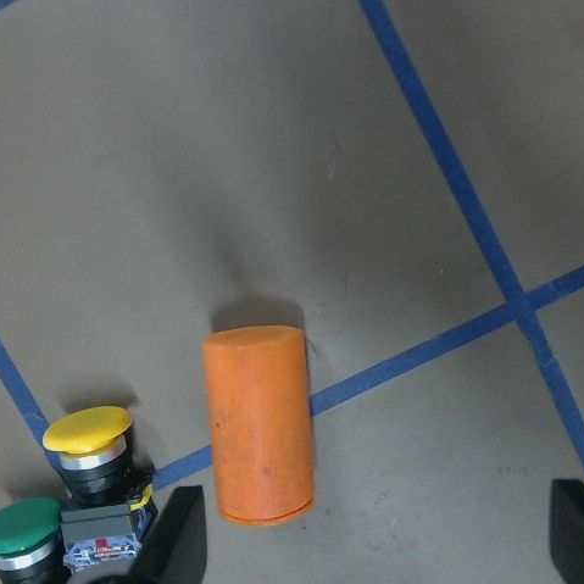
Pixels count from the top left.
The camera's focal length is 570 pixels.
- What translation of the gripper, in its own frame, lands the fingertips on the green-capped button at (17, 528)? I need it in mm.
- Left: 161 mm / down: 66 mm / forward: 100 mm.
- What side-to-side motion aligns the claw with the yellow button at (83, 432)? I need it in mm.
- Left: 130 mm.
- Given the gripper's current pointing direction, how far ahead of the fingertips is the yellow button at (83, 432)? I need it in mm.
- 106 mm.
